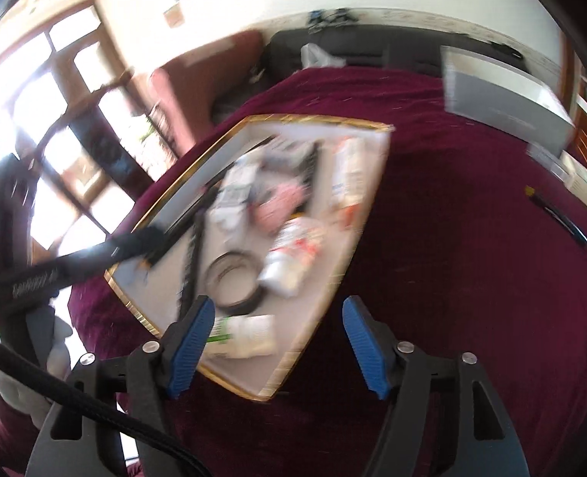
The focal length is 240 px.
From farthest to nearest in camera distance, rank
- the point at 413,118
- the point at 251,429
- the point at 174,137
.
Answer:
the point at 174,137, the point at 413,118, the point at 251,429

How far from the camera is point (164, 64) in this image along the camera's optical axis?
864 mm

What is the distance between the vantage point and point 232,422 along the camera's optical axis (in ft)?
0.45

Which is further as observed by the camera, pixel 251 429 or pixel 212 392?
pixel 212 392

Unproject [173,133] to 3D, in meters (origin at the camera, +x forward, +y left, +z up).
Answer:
(1.254, 0.748, 0.669)

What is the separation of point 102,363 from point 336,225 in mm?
215

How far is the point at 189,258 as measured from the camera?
0.731 feet

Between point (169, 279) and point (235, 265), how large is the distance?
0.08 m

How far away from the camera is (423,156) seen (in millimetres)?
271

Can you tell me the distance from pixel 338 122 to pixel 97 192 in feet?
10.32

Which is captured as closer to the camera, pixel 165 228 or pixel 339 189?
pixel 339 189

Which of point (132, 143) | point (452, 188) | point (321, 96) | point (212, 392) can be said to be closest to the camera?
point (212, 392)

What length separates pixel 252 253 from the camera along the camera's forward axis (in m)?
0.23

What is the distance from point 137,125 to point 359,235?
8.731 ft

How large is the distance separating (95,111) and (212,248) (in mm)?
642

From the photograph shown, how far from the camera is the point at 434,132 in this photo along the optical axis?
0.989 feet

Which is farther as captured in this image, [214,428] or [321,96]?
[321,96]

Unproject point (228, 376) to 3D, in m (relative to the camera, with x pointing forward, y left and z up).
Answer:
(0.159, 0.050, -0.110)

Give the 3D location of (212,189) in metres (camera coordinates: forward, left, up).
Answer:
(0.284, 0.103, 0.063)

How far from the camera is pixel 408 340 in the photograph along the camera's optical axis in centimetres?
15.5

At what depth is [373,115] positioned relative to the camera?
1.167 ft

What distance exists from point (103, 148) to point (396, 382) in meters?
0.78

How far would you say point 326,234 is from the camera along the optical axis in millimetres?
226
